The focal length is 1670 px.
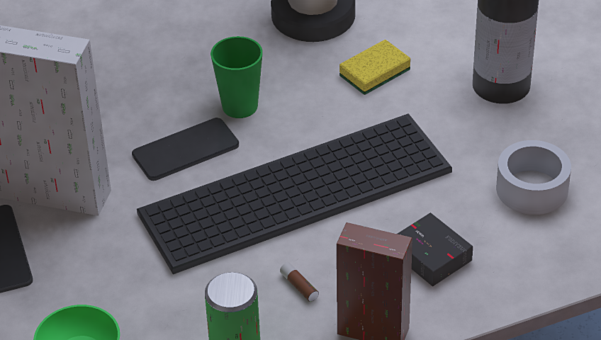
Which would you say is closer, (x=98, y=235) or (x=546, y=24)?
(x=98, y=235)

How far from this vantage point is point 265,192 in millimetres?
2355

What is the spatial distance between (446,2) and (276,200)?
0.530 meters

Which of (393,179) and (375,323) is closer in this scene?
(375,323)

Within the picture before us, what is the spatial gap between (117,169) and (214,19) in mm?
365

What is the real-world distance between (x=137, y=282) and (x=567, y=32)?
82.0 centimetres

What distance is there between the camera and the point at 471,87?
99.67 inches

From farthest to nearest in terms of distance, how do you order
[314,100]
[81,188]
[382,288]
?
[314,100] → [81,188] → [382,288]

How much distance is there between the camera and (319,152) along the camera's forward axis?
241.1 centimetres

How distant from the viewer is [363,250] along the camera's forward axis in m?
2.057

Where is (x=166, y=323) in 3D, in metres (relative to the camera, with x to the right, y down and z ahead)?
(-0.176, 0.202, 2.206)

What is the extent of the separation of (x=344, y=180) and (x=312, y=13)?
357mm

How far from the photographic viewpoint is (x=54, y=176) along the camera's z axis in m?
2.319

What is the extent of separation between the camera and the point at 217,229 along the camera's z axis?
230.9 centimetres

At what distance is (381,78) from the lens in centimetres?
252.7

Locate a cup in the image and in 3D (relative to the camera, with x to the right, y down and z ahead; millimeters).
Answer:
(237,74), at (-91, -138, 2420)

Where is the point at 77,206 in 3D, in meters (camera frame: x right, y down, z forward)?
(-0.313, 0.051, 2.350)

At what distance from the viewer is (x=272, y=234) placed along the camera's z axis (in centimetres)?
230.7

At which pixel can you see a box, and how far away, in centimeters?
(436, 249), 225.0 centimeters
